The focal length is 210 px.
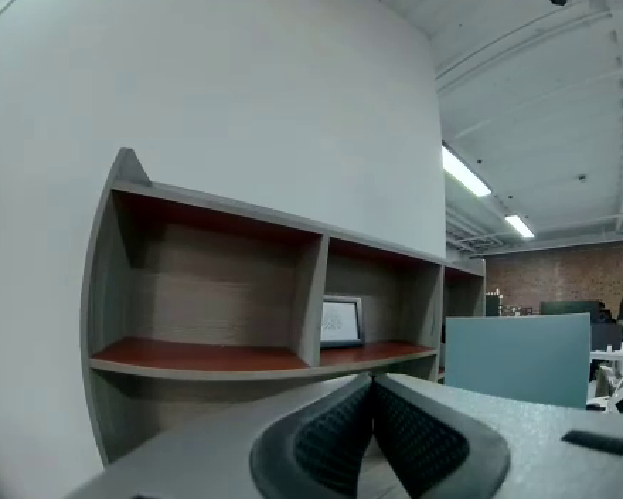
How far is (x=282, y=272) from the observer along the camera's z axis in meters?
0.424

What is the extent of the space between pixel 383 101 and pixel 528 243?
5.099 metres

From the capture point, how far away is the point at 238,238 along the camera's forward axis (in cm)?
40.4

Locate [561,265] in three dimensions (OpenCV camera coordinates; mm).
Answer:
(5052, 190, 2516)

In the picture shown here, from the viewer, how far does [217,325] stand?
1.197ft

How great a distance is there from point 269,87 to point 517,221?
3616mm

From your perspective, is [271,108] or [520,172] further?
[520,172]

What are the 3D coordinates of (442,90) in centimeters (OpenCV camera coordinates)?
(95.5, -132.7, 130.7)

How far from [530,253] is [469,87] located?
4.335 meters

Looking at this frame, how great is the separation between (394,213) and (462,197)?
9.704 feet

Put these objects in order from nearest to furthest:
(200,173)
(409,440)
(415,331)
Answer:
(409,440) → (200,173) → (415,331)

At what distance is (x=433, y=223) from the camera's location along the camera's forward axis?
66.0 centimetres

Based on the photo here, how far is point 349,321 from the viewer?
1.456ft

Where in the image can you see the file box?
(516, 357)

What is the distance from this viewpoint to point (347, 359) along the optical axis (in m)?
0.336

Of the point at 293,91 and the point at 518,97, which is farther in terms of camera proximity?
the point at 518,97

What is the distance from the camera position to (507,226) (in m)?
3.031

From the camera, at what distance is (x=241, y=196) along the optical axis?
42.5 cm
